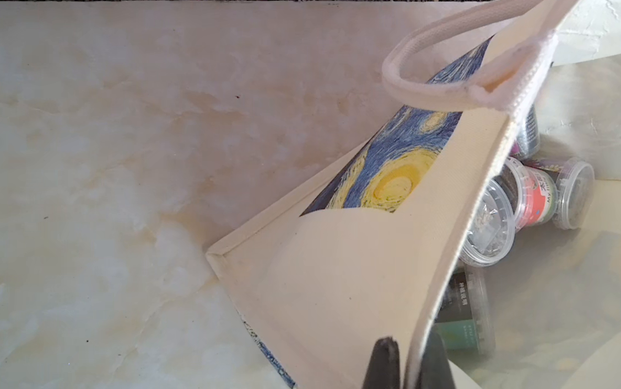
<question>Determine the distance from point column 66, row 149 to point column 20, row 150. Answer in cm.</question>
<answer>2.4 cm</answer>
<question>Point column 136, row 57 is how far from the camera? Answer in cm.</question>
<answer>34.0 cm</answer>
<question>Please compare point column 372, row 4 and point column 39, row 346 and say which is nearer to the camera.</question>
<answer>point column 39, row 346</answer>
